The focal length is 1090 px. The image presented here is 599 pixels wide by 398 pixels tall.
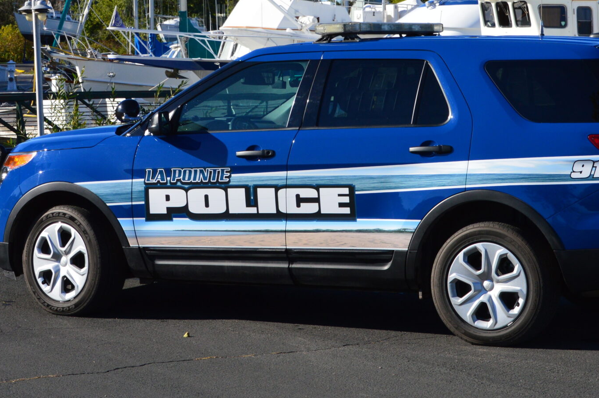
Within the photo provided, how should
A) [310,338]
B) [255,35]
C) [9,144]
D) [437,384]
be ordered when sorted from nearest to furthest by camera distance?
[437,384], [310,338], [9,144], [255,35]

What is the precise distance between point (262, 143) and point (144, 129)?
3.11 ft

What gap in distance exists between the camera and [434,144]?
6417 millimetres

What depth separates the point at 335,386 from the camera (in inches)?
226

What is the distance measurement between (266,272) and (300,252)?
0.27 m

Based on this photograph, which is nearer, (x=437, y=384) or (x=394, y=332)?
(x=437, y=384)

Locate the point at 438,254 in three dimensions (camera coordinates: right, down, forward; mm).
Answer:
(835, 335, 6516)

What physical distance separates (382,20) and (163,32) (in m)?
5.82

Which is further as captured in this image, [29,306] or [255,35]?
[255,35]

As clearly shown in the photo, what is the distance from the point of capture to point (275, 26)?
3271 centimetres

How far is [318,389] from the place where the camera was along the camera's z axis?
570 centimetres

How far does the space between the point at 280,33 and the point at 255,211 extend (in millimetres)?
24119

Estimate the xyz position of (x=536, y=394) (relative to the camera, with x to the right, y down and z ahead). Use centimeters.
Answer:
(120, 99, 551)

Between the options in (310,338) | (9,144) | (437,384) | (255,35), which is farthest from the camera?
(255,35)

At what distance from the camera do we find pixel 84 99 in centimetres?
1771

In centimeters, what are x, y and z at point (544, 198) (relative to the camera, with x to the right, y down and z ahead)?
(139, 0, 612)

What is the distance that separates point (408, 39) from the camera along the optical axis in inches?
268

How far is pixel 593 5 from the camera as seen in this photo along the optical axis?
24.1 meters

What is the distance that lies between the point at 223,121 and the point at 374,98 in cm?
106

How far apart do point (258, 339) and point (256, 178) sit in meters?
1.01

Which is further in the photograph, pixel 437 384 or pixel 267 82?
pixel 267 82

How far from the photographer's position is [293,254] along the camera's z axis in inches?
270

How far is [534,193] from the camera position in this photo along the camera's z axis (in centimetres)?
615
